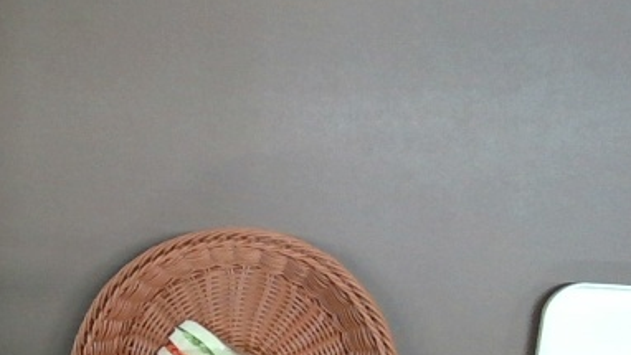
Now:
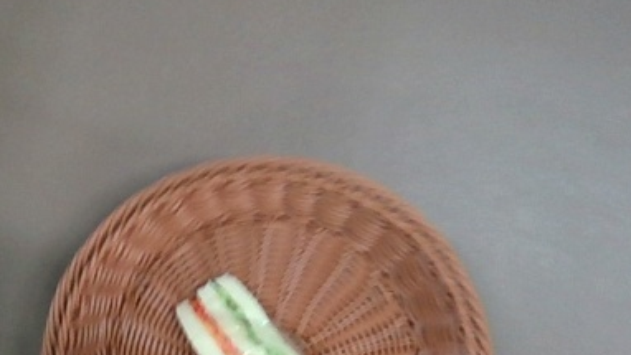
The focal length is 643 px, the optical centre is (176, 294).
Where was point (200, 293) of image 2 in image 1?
[171, 338]
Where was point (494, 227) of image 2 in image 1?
[368, 229]
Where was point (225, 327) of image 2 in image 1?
out of view
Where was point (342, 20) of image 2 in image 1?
[215, 115]
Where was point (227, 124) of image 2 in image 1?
[155, 210]
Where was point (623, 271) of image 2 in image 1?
[468, 235]
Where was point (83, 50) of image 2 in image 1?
[35, 186]
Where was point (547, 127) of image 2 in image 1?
[383, 150]
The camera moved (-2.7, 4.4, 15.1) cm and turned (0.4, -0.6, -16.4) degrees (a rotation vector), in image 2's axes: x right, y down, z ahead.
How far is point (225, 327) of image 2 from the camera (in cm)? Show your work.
Same point in image 1: out of view, so can't triangulate
Estimated depth ≈ 42.1 cm
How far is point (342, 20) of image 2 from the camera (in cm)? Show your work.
Same point in image 1: (215, 115)
Lens distortion: small
Without the rotation = (215, 115) rotated by (-0.4, 0.6, 16.4) degrees = (270, 139)
Parallax in y = 139 - 20 = 119 px
Pixels from centre = 139 - 294 = -155 px
Depth = (focal length × move down - pixels from centre × move ahead) / parallax = (643 × 4.4 - (-155) × 15.1) / 119 = (2829.2 - (-2340.5)) / 119 = 5169.7 / 119 = 43.4 cm
